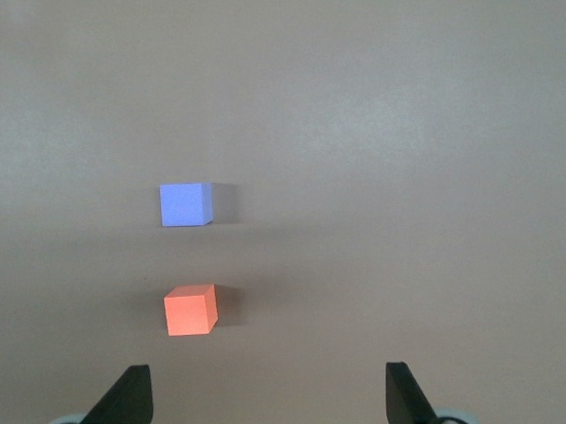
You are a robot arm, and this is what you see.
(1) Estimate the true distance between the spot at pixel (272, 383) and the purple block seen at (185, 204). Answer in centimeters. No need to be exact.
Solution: 34 cm
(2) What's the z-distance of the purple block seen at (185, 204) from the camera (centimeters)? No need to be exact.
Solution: 57 cm
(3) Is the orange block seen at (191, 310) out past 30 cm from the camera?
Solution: yep
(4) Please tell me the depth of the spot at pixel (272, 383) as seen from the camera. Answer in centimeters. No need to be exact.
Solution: 66 cm
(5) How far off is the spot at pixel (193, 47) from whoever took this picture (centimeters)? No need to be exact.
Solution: 60 cm
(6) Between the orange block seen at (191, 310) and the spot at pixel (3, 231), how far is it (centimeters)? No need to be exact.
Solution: 35 cm
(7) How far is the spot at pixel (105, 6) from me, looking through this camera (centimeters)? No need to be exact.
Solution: 61 cm
